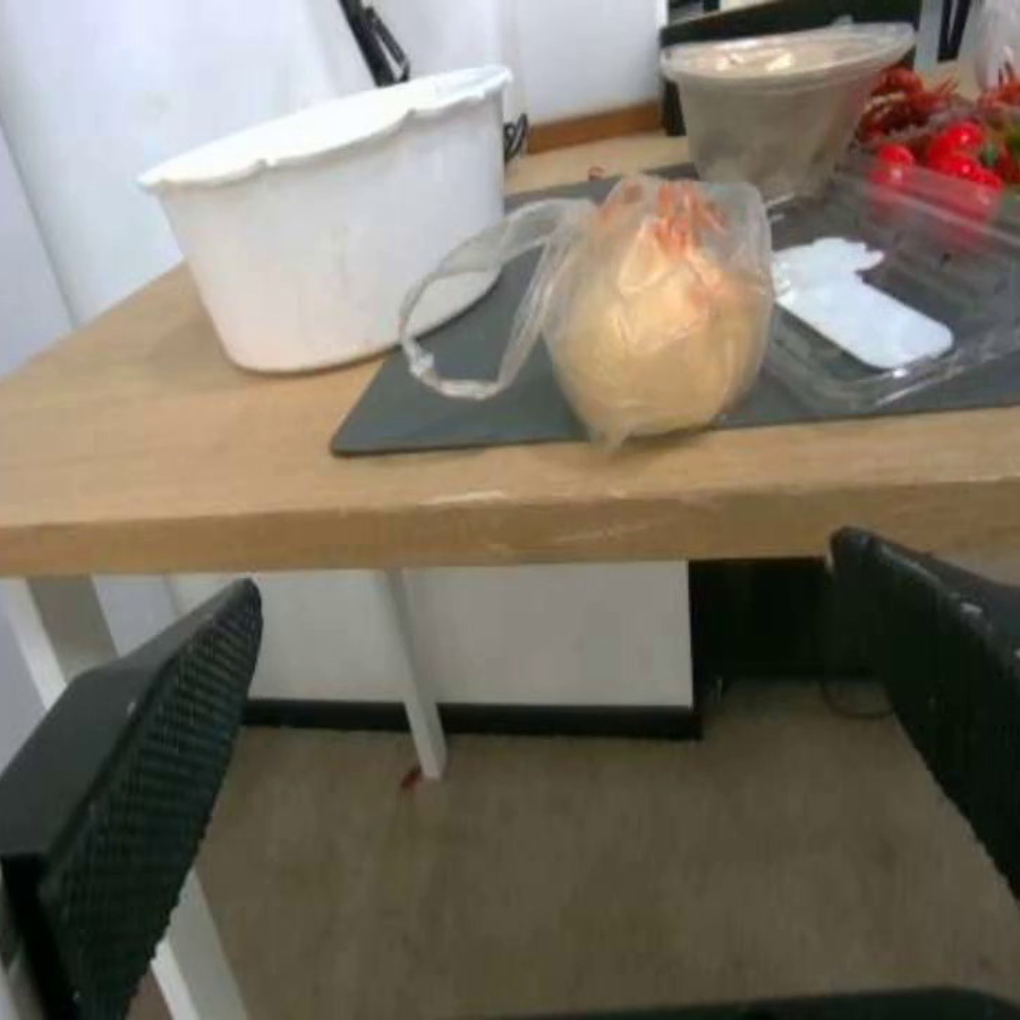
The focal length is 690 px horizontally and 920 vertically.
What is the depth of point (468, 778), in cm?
109.6
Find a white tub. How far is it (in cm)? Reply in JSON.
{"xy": [308, 217], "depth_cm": 34.7}
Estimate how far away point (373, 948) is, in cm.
92.6
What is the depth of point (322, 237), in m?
0.353
